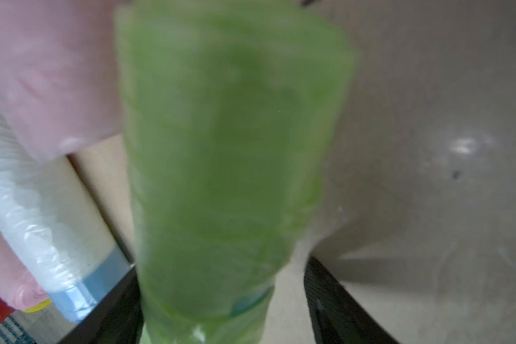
If a horizontal line sweeps down the photo from its top edge, which would it touch first, the white roll at pixel column 39, row 205 or the pink roll at pixel column 26, row 25? The pink roll
Would the white roll at pixel column 39, row 205 take up more of the picture if it were relocated to the pink roll at pixel column 26, row 25's position? Yes
Reading the image from its top edge downward, does the pink roll at pixel column 26, row 25 come before the white roll at pixel column 39, row 205? Yes
Would a stick that only spans the distance from the camera to the pink roll at pixel column 26, row 25 be long enough to touch the white roll at pixel column 39, row 205 from the camera? No
